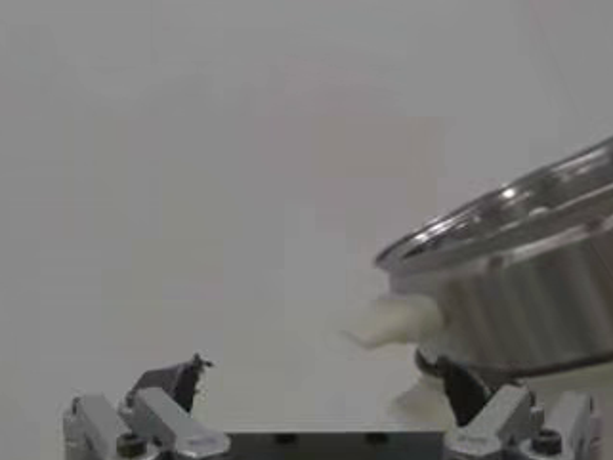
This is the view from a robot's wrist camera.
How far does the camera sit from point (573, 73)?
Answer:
About 74.9 centimeters.
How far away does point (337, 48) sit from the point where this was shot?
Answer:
Point (337, 48) sits about 69.4 centimeters away.
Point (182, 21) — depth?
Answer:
65.9 centimeters, roughly.
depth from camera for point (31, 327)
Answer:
It's 61.7 centimeters away.
